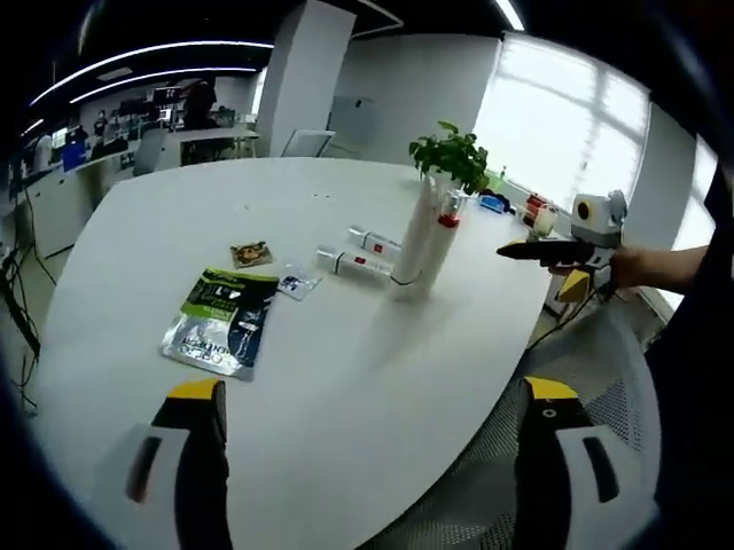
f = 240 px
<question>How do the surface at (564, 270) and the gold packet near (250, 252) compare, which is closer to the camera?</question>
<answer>The surface at (564, 270)</answer>
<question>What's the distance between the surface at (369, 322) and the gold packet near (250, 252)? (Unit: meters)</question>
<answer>Approximately 0.227 m</answer>
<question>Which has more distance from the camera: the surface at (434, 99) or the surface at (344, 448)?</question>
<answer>The surface at (434, 99)</answer>
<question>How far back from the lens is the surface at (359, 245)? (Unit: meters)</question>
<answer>Approximately 0.462 m</answer>
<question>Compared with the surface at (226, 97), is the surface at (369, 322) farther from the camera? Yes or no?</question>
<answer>No</answer>
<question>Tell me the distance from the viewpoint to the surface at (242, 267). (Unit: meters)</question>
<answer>Approximately 0.329 m</answer>
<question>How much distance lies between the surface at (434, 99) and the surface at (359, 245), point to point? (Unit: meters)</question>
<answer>Approximately 2.768 m</answer>
